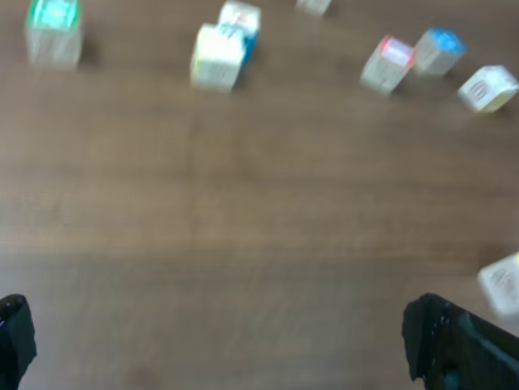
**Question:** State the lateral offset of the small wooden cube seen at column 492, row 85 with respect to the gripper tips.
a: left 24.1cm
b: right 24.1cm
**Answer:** b

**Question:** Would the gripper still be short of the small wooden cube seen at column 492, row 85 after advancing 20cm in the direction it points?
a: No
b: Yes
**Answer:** b

